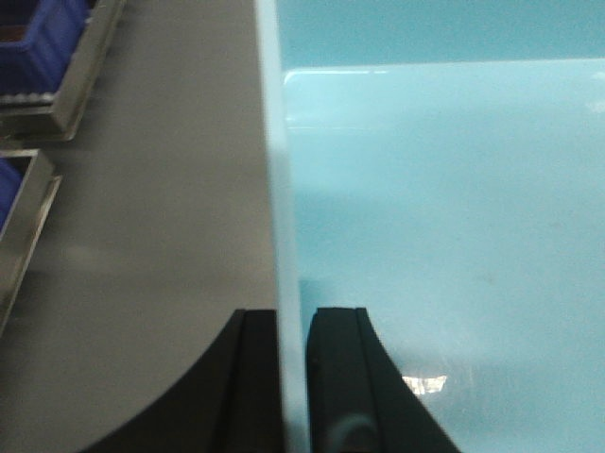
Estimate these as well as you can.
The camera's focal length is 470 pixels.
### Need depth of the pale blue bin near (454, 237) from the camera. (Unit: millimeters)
I'd say 179 millimeters.

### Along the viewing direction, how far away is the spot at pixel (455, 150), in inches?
The camera is 7.7 inches from the spot at pixel (455, 150).

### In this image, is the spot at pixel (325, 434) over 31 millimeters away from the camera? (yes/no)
Yes

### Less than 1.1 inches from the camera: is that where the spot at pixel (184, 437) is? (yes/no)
No

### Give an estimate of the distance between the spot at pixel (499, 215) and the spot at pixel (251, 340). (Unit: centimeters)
Straight line: 13.2 centimeters.

